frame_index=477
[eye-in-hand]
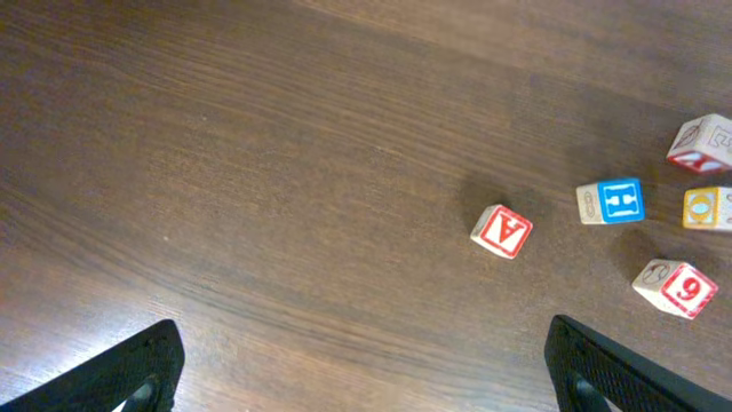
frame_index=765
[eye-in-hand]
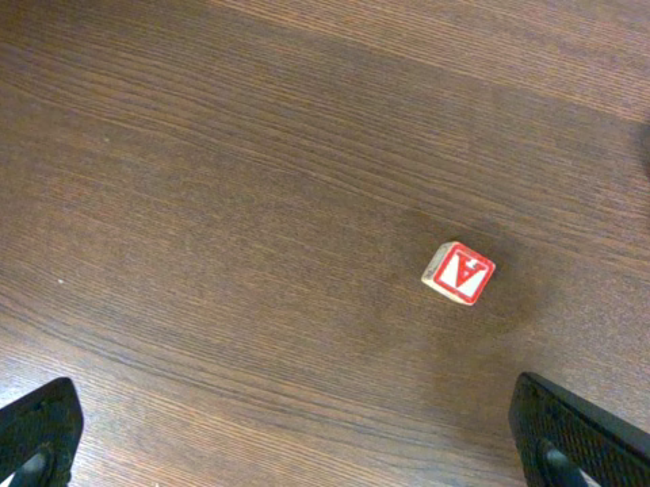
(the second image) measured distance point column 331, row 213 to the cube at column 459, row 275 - 0.095 m
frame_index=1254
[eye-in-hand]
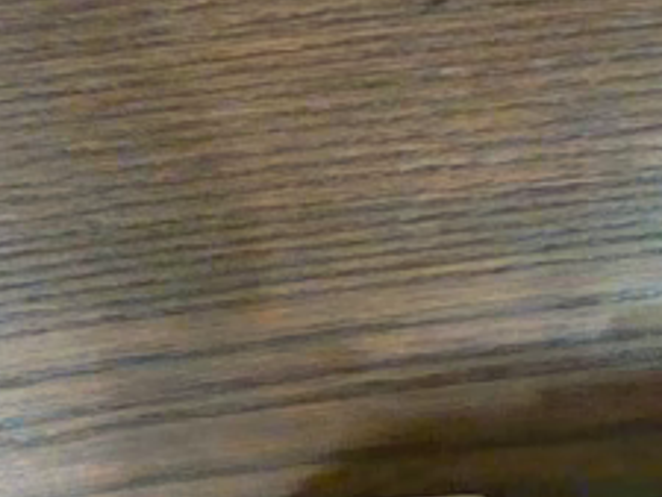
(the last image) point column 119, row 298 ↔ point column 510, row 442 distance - 0.054 m
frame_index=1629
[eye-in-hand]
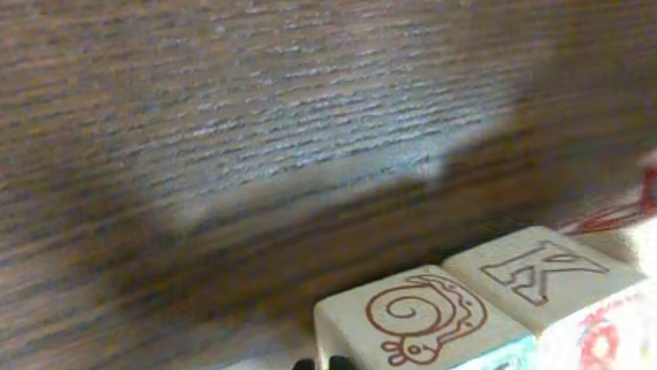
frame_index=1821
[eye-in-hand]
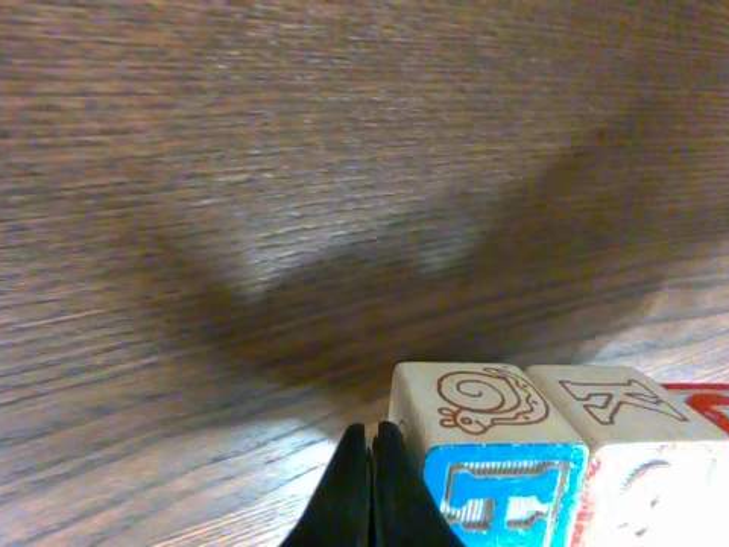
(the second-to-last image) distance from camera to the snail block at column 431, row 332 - 0.092 m
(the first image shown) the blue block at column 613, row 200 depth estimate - 0.267 m
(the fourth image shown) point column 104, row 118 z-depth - 0.080 m
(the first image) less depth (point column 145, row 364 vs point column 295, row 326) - Point column 145, row 364
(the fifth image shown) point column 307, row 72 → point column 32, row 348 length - 0.063 m
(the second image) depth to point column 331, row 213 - 0.309 m
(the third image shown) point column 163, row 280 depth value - 0.116 m
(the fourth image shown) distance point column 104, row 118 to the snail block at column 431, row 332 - 0.065 m
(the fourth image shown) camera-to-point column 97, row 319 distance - 0.086 m
